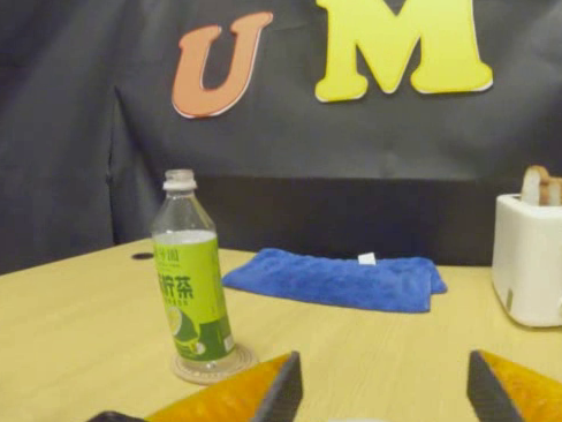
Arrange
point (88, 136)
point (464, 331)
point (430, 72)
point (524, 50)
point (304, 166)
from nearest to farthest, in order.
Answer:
point (464, 331)
point (524, 50)
point (430, 72)
point (304, 166)
point (88, 136)

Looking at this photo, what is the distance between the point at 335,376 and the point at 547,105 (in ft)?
1.92

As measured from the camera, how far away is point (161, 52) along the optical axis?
1117 mm

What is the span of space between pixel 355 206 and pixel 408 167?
0.14m

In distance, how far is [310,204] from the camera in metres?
0.81

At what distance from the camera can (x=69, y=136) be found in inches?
43.16

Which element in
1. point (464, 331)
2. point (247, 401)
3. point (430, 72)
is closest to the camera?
point (247, 401)

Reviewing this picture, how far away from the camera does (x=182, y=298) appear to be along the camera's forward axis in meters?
0.31

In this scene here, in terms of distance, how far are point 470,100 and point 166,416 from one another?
0.69 m

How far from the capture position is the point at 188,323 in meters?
0.32

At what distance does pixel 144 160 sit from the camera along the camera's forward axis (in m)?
1.14

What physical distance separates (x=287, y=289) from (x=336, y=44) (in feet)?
1.92

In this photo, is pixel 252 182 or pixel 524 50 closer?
pixel 524 50

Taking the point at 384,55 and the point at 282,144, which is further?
the point at 282,144

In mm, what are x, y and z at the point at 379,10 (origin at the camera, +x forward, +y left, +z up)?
(684, -179, 485)

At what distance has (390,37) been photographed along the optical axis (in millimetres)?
674

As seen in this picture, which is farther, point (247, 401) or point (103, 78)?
point (103, 78)

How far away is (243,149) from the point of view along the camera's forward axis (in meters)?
0.90

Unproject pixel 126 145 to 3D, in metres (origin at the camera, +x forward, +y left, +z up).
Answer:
(1.168, 0.524, 0.240)

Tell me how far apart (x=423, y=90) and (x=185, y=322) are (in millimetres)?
603

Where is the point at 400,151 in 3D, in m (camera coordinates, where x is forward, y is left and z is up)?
(0.685, -0.222, 0.131)

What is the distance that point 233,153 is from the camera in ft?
3.01

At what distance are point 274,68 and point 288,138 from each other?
0.20 m
